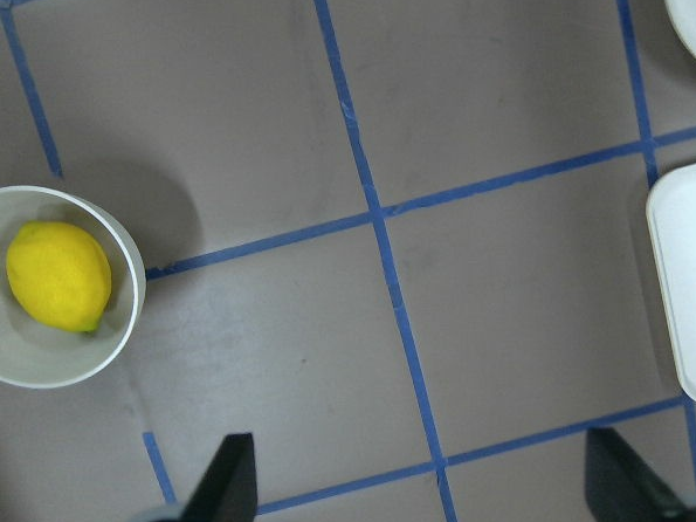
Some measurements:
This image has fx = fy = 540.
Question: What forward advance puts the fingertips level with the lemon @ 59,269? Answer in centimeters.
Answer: I'd say 25.7cm.

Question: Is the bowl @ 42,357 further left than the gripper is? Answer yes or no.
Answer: Yes

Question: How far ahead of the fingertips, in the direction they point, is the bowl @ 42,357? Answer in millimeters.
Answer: 274mm more.

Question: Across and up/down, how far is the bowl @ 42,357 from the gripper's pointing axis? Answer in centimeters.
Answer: Go 28.8cm left and 6.0cm down.

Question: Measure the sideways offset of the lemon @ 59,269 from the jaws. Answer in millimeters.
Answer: Approximately 259mm left.

